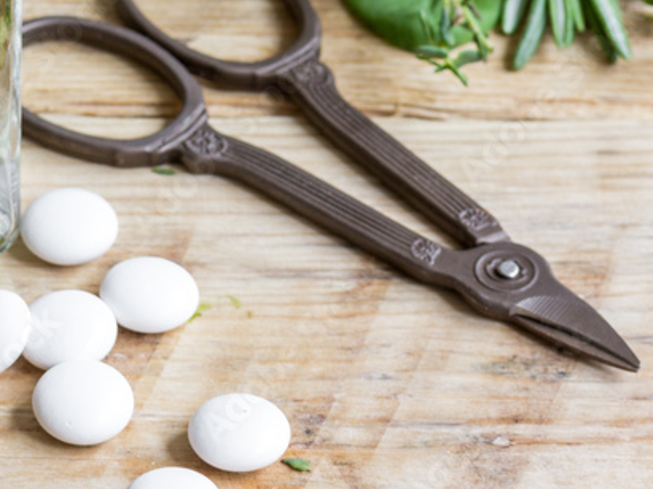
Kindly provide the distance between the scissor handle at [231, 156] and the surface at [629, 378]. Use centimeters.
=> Around 7.9 centimeters.
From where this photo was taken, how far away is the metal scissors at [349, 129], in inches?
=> Roughly 19.0 inches.
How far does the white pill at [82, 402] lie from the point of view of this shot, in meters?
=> The white pill at [82, 402] sits about 0.438 meters away.
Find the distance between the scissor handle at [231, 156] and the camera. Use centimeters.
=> 47.7 centimeters from the camera.
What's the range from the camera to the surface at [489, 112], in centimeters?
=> 49.7 centimeters from the camera.
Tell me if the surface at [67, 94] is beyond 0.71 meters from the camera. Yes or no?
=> no
